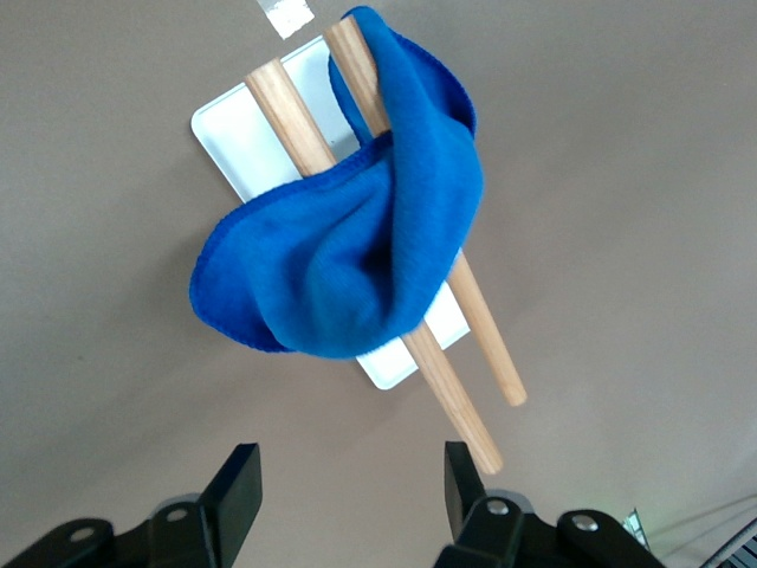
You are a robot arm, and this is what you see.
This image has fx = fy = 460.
in the cam frame, jaws up or down toward the towel located at (329,265)
Up, toward the towel located at (329,265).
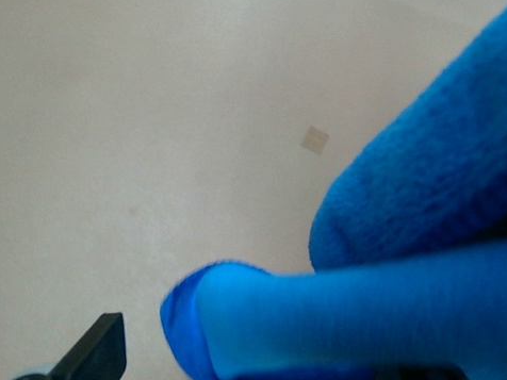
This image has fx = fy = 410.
in the cam frame, jaws up or down toward the towel located at (461,235)
Up, toward the towel located at (461,235).
